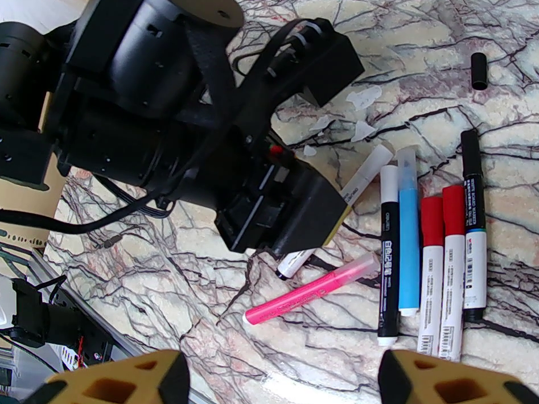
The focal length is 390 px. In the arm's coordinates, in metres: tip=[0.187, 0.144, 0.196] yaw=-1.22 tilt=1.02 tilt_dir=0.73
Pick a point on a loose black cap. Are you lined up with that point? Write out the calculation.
Loose black cap: pixel (477, 71)
Where the gripper would land if it went straight down: (431, 318)
Gap right in the image ~ 0.068 m
Gap up in the image ~ 0.190 m
Image right, in the arm's axes = (cos(yaw), sin(yaw)) = (cos(-1.22), sin(-1.22)) = (0.344, -0.939)
Image up, in the arm's axes = (-sin(yaw), cos(yaw)) = (0.939, 0.344)
Move = gap right * image right + gap up * image up = 0.068 * (0.344, -0.939) + 0.190 * (0.939, 0.344) = (0.202, 0.002) m
Goal = tip + move = (0.187, 0.144) + (0.202, 0.002) = (0.389, 0.146) m
Distance to move = sqrt(0.202**2 + 0.002**2) = 0.202 m
Lined up (within 0.02 m)? 0.202 >= 0.02, so no
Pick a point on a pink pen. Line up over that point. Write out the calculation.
Pink pen: pixel (312, 292)
Where the gripper would land if it went straight down: (431, 318)
Gap right in the image ~ -0.098 m
Gap up in the image ~ 0.029 m
Image right, in the arm's axes = (cos(yaw), sin(yaw)) = (cos(-1.22), sin(-1.22)) = (0.344, -0.939)
Image up, in the arm's axes = (-sin(yaw), cos(yaw)) = (0.939, 0.344)
Move = gap right * image right + gap up * image up = -0.098 * (0.344, -0.939) + 0.029 * (0.939, 0.344) = (-0.006, 0.102) m
Goal = tip + move = (0.187, 0.144) + (-0.006, 0.102) = (0.181, 0.246) m
Distance to move = sqrt((-0.006)**2 + 0.102**2) = 0.102 m
Lined up before moving (within 0.02 m)? 0.102 >= 0.02, so no
